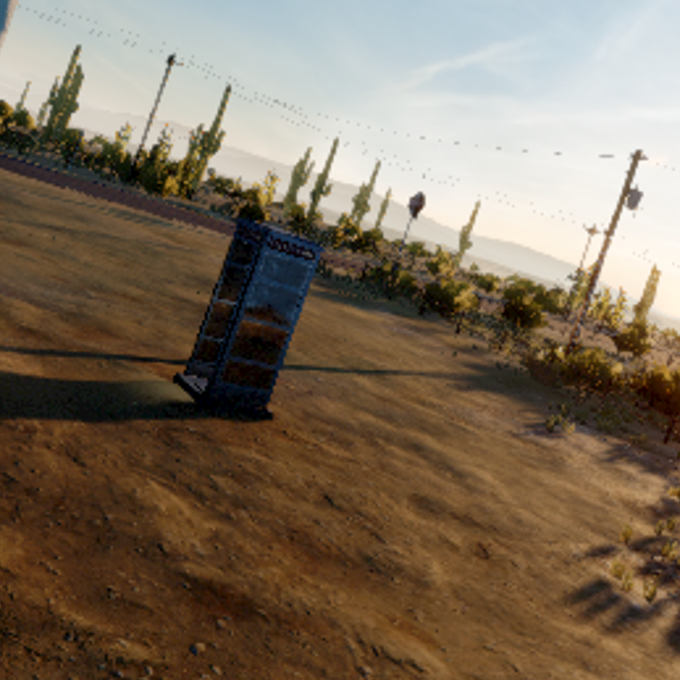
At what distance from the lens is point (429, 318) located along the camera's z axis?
34155 mm

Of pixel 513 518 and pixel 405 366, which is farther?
pixel 405 366

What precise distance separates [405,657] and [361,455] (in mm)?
5556

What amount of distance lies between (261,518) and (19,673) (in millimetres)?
3822

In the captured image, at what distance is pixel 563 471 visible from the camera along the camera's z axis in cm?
1660

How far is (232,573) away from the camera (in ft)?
25.2

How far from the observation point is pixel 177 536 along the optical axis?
801cm

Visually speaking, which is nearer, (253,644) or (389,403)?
(253,644)

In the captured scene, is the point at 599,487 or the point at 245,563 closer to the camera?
the point at 245,563

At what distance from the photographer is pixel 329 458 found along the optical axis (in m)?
12.2

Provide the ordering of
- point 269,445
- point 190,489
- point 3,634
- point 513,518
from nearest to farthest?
point 3,634, point 190,489, point 269,445, point 513,518

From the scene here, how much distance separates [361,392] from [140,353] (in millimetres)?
4786

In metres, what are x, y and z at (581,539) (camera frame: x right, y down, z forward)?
(3.48, 2.76, 12.68)

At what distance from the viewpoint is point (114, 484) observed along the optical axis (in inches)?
339

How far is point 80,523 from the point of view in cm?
764

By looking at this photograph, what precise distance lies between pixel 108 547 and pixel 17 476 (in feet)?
4.11

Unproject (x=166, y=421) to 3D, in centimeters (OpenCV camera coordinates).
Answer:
(-224, 96, 1113)

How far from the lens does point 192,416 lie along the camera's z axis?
11701 millimetres

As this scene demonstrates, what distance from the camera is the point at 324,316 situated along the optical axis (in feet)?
82.0

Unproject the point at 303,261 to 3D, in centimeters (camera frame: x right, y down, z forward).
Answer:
(-55, -124, 1239)

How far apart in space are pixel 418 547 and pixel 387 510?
35.5 inches

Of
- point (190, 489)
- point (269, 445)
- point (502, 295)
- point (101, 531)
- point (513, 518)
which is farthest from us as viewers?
point (502, 295)

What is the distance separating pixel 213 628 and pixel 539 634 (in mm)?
3736
